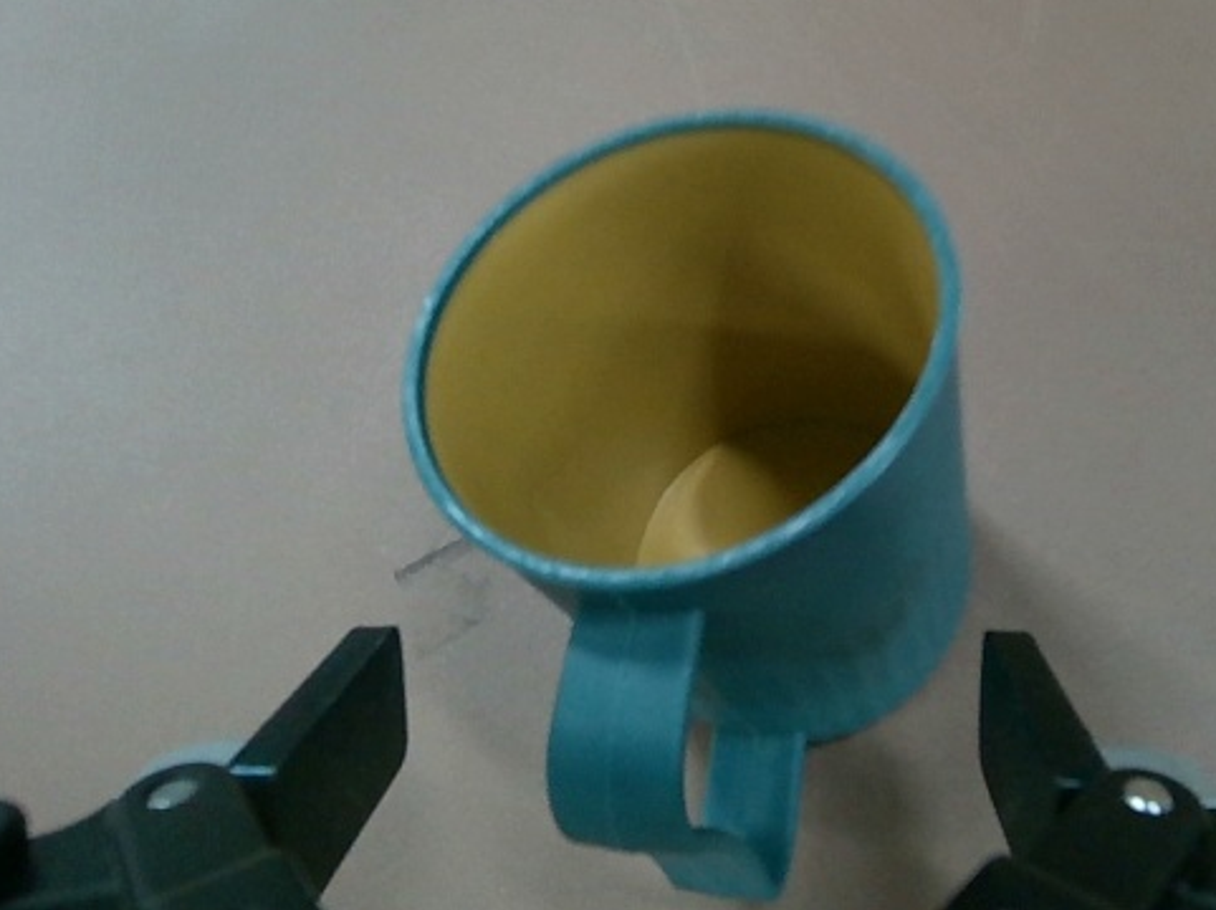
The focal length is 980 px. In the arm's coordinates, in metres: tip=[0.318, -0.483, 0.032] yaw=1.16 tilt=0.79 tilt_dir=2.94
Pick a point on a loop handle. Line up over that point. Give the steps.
Loop handle: at (671, 772)
Going straight down, the gripper lands at: (692, 687)
Error right in the image ≈ 0.008 m (as if seen from straight overhead; perspective puts the point's pixel left of the landing spot)
Error up in the image ≈ -0.024 m
Image right, in the arm's axes = (cos(yaw), sin(yaw)) = (cos(1.16), sin(1.16)) = (0.399, 0.917)
Image up, in the arm's axes = (-sin(yaw), cos(yaw)) = (-0.917, 0.399)
Move = error right * image right + error up * image up = 0.008 * (0.399, 0.917) + (-0.024) * (-0.917, 0.399) = (0.025, -0.002) m
Goal = tip + move = (0.318, -0.483) + (0.025, -0.002) = (0.343, -0.485) m
Distance to move = sqrt(0.025^2 + (-0.002)^2) = 0.025 m
Lined up to begin with (within 0.02 m)? 0.025 >= 0.02, so no
